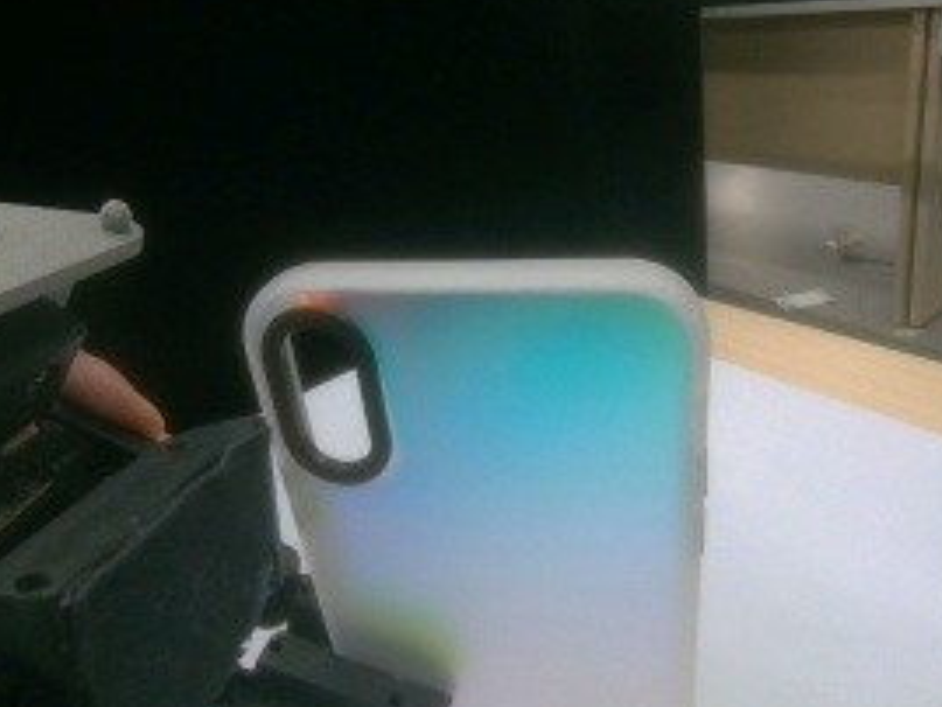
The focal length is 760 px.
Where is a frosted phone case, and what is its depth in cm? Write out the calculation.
Location: (506, 537)
Edges: (302, 537), (702, 537)
Size in pixels = 702 − 302 = 400 px
Actual size ≈ 7.0 cm
Depth = focal length × actual size ÷ size in pixels = 760 × 7.0 ÷ 400 = 13.3 cm
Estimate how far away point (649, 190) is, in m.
1.456
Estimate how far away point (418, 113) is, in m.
1.183
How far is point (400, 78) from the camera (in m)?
1.150
